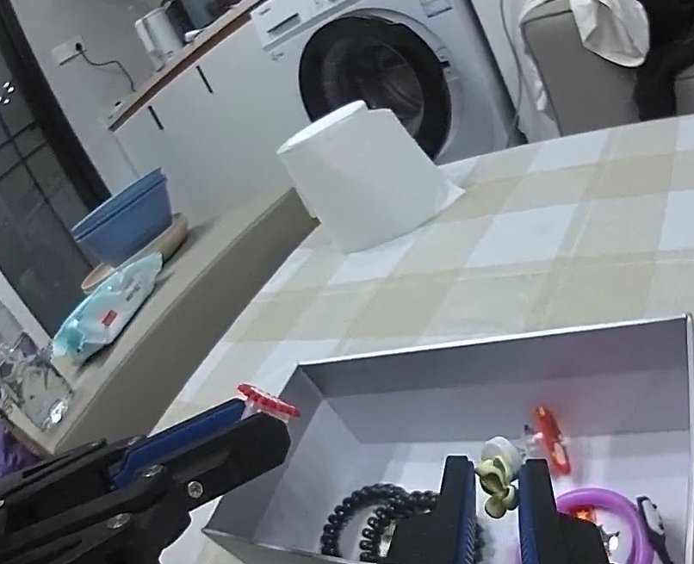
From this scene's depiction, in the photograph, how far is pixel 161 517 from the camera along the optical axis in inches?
5.00

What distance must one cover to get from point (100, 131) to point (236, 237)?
6.504 feet

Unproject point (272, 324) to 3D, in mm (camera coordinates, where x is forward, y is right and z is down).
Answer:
(475, -68, 36)

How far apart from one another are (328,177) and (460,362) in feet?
0.99

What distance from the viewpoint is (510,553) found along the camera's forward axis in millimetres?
181

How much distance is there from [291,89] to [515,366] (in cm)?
142.9

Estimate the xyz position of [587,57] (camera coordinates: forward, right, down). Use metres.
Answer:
(0.822, 0.402, -0.417)

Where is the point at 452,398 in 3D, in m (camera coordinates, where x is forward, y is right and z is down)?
(0.224, 0.045, 0.051)

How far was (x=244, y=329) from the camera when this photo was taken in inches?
19.77

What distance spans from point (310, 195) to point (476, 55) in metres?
0.87

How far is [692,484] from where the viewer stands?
0.11 m

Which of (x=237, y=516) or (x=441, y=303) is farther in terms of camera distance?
(x=441, y=303)

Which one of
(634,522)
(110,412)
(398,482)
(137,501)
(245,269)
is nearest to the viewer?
(137,501)

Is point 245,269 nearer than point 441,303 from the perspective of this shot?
No

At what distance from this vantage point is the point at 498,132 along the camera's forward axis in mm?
1232

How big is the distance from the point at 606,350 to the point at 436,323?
172 millimetres

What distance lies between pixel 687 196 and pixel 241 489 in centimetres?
32.9

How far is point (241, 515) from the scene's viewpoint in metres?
0.21

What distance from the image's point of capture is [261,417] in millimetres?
172

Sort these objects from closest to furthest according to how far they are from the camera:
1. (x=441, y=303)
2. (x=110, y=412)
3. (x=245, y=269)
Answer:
(x=441, y=303), (x=110, y=412), (x=245, y=269)

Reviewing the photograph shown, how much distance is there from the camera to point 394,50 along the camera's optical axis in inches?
46.45

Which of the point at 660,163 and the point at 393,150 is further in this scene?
the point at 393,150

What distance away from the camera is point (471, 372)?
0.21 metres
